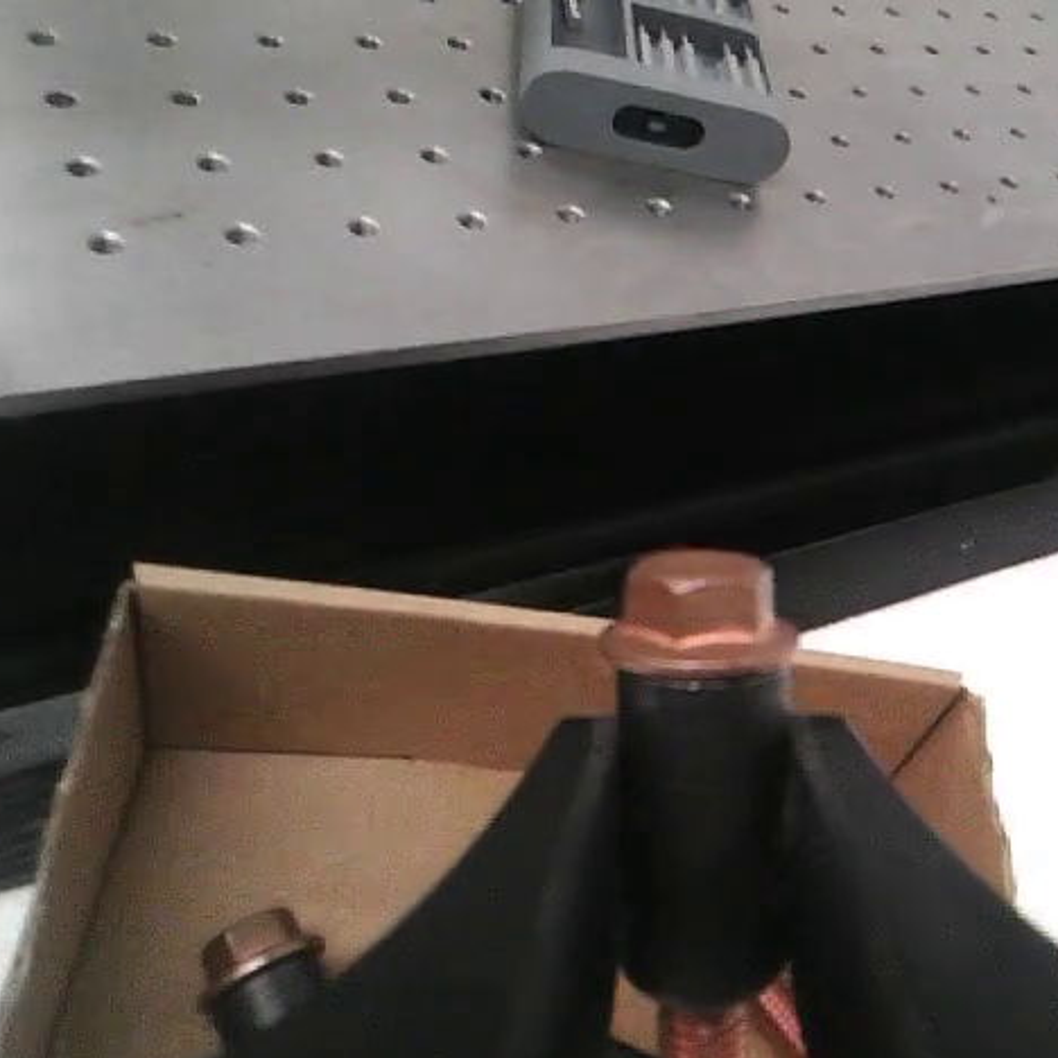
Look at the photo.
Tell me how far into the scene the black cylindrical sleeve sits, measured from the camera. 10.5 centimeters.
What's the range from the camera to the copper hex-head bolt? 10.5 centimeters.
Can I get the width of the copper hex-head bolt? 1.5 centimeters.
